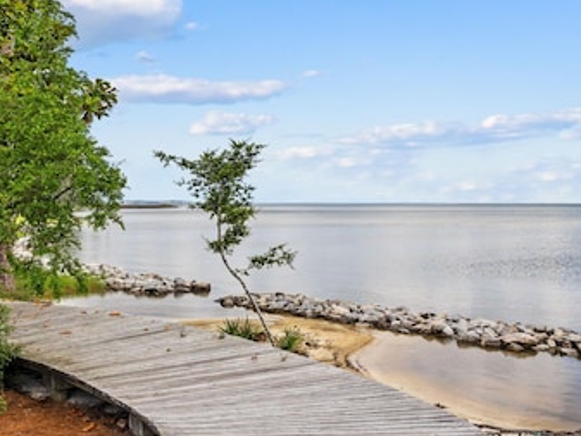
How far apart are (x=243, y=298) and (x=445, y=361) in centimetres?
926

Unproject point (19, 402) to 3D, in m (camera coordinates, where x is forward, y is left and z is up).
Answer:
(8.02, 2.92, -1.99)

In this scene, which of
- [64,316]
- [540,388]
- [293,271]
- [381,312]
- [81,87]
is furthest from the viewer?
[293,271]

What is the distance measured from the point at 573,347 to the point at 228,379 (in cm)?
1252

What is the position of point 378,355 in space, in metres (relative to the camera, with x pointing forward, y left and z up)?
(16.08, -1.94, -3.03)

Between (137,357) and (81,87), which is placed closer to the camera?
(137,357)

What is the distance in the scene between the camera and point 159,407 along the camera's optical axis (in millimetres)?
6297

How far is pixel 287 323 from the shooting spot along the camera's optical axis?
18822 mm

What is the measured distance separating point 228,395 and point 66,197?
2804 mm

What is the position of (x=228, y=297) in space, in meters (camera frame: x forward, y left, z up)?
(24.29, 2.04, -2.62)

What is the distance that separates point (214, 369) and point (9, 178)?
286 cm

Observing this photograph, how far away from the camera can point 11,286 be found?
15.6 meters

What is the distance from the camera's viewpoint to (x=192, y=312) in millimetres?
21799

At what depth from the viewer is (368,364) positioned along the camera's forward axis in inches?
593

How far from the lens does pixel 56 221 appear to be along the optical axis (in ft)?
25.0

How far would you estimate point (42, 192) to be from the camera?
7500 mm

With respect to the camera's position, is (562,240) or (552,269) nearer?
(552,269)

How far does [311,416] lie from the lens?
6089 mm

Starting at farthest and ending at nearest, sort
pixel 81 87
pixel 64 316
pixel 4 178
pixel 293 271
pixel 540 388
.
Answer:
pixel 293 271
pixel 81 87
pixel 540 388
pixel 64 316
pixel 4 178

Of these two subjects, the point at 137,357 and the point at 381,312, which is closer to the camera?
the point at 137,357

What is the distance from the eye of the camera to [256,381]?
7201 mm

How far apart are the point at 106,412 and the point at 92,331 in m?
2.00

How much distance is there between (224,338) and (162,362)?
1450 mm
